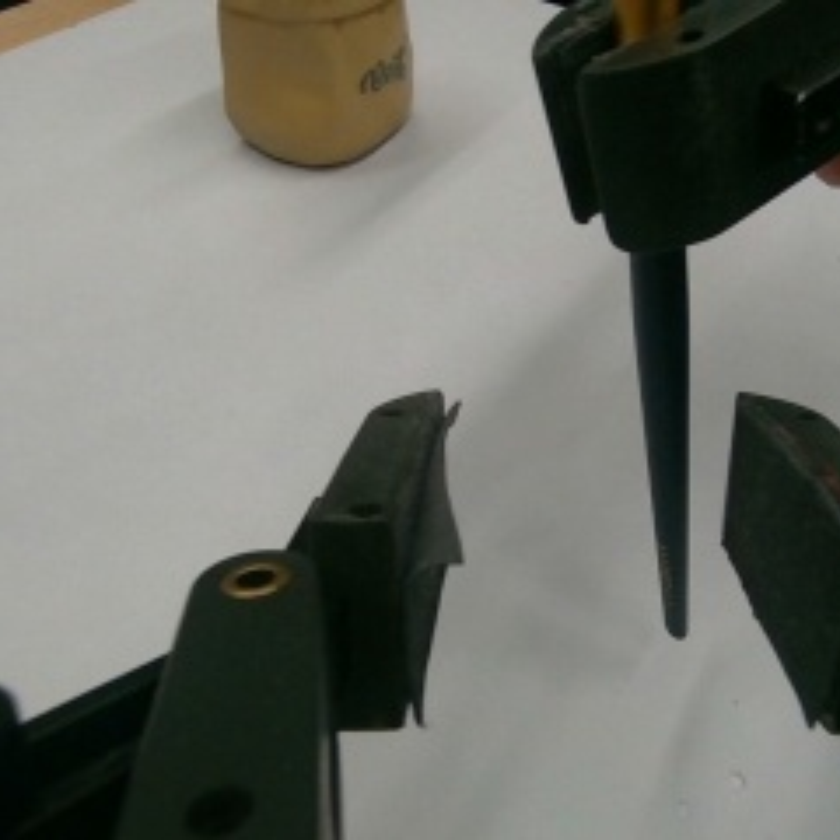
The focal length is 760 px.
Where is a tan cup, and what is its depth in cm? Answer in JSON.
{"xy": [316, 54], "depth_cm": 29.4}
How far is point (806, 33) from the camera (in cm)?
8.7
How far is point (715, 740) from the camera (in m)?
0.180
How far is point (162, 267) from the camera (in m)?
0.282
